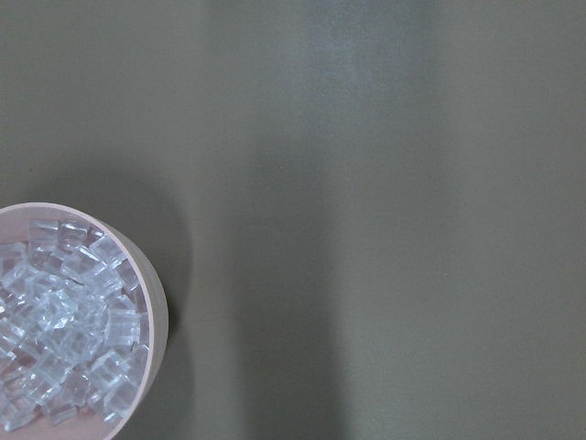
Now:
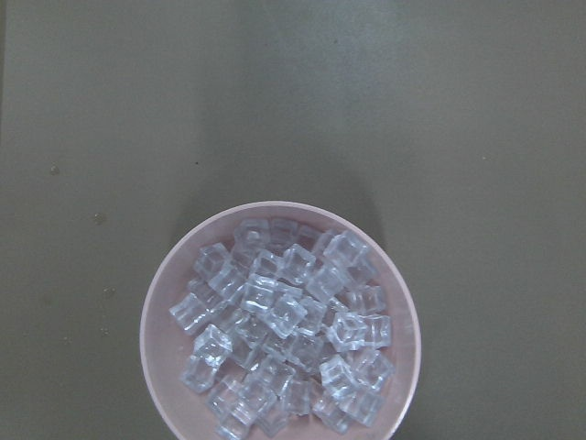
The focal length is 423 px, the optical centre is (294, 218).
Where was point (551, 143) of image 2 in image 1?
[341, 154]
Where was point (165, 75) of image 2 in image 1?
[7, 90]
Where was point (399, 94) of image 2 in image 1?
[207, 108]
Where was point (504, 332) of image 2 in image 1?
[294, 334]
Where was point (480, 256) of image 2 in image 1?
[274, 260]
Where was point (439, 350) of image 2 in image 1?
[235, 350]
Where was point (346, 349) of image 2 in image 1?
[118, 344]
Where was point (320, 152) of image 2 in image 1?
[136, 161]
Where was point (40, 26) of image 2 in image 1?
out of view
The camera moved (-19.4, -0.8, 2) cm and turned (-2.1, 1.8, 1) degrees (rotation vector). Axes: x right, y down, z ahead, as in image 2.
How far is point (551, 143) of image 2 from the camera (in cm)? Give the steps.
Same point in image 1: (341, 154)
Lens distortion: small
With the camera's turn undone = (341, 154) rotated by (2.1, -1.8, -1) degrees = (327, 138)
Disparity in x = 327 - 551 = -224 px
Pixels from centre = 327 - 294 = 33 px
Depth = (focal length * move right - pixels from centre * move ahead) / disparity = (423 * (-19.4) - 33 * 2) / (-224) = (-8206.2 - 66) / (-224) = -8272.2 / (-224) = 36.9 cm
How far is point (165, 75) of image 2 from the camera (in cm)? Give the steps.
Same point in image 1: (7, 90)
Lens distortion: small
With the camera's turn undone = (7, 90) rotated by (2.1, -1.8, -1) degrees = (-19, 75)
Disparity in x = -19 - 165 = -184 px
Pixels from centre = -19 - 294 = -313 px
Depth = (focal length * move right - pixels from centre * move ahead) / disparity = (423 * (-19.4) - (-313) * 2) / (-184) = (-8206.2 - (-626)) / (-184) = -7580.2 / (-184) = 41.2 cm
